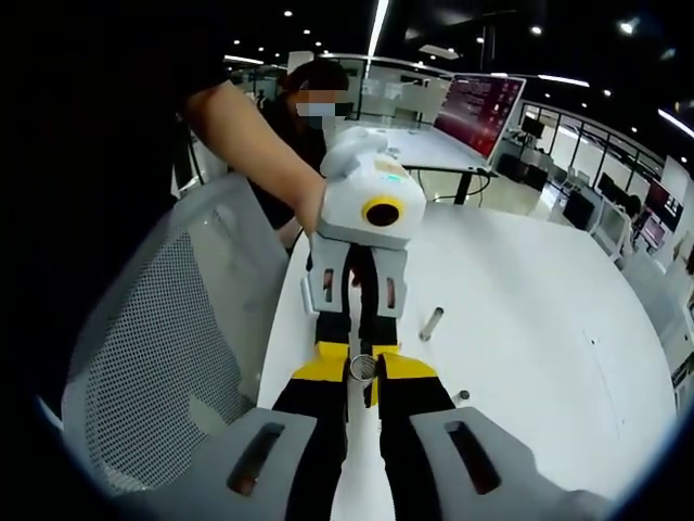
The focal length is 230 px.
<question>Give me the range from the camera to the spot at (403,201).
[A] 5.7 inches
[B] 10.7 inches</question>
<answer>[A] 5.7 inches</answer>
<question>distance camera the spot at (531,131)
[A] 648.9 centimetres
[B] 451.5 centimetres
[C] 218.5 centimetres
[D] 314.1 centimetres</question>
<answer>[D] 314.1 centimetres</answer>
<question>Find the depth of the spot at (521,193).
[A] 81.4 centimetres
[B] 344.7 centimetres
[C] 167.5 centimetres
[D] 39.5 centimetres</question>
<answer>[B] 344.7 centimetres</answer>
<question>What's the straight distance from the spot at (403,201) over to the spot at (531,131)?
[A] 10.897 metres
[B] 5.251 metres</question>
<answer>[B] 5.251 metres</answer>
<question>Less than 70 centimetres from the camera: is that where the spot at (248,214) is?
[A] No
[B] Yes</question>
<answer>[B] Yes</answer>
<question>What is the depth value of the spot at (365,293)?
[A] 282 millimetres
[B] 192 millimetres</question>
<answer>[B] 192 millimetres</answer>
